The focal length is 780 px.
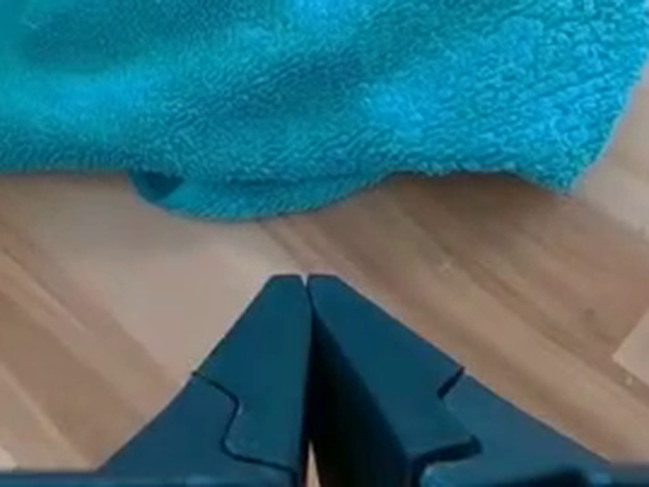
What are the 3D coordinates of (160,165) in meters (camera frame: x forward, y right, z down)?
(0.222, -0.048, -0.023)

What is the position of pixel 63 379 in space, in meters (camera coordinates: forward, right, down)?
(0.238, -0.080, 0.042)

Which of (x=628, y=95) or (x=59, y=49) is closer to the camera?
(x=628, y=95)

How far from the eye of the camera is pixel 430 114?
211 millimetres

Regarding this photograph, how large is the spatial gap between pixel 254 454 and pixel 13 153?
0.642ft

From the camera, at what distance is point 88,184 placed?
0.246 metres

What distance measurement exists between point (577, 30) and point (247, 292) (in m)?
0.117

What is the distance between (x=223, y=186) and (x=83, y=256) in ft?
0.174

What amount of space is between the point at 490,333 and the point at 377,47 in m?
0.086

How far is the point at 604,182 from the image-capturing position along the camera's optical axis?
0.231 metres

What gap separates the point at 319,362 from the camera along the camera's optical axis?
0.088m

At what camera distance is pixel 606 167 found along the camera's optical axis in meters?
0.231

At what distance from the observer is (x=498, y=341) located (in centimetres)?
22.7

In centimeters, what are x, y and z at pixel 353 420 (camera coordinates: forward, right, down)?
(8.0, 0.3, 1.7)

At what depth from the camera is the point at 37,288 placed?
0.243 metres

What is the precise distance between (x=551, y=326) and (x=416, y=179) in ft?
0.181

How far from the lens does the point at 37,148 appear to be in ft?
0.741

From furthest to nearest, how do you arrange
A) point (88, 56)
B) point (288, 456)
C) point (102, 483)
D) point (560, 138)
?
point (88, 56) > point (560, 138) > point (288, 456) > point (102, 483)

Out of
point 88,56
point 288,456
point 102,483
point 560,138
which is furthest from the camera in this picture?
point 88,56

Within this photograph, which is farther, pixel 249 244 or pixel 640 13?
pixel 249 244

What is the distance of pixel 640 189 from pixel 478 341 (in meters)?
0.062

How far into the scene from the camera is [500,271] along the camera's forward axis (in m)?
0.230

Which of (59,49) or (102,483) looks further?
(59,49)
